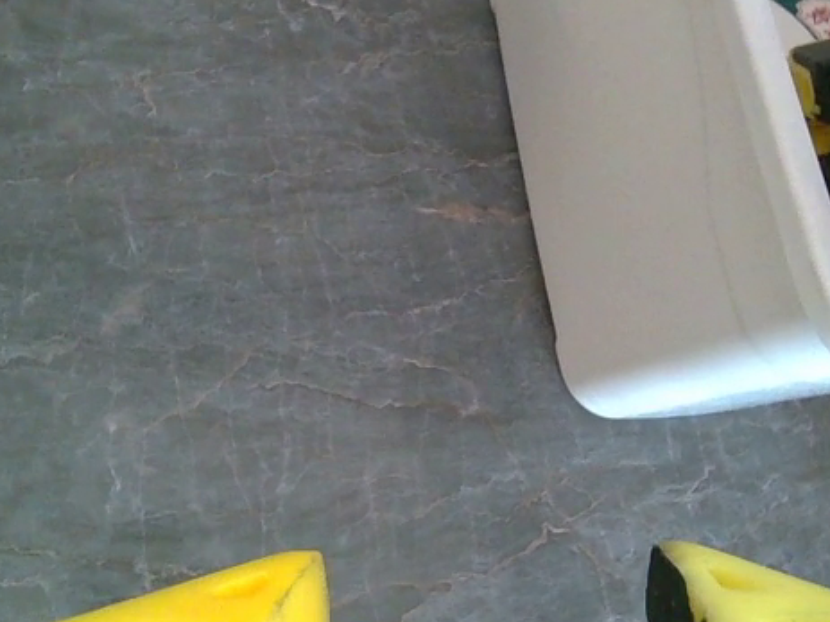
the bin at (631,212) offset left or right (cm; use signs: + is right) = 5.9
depth reading for the bin at (631,212) (cm) = 29.4
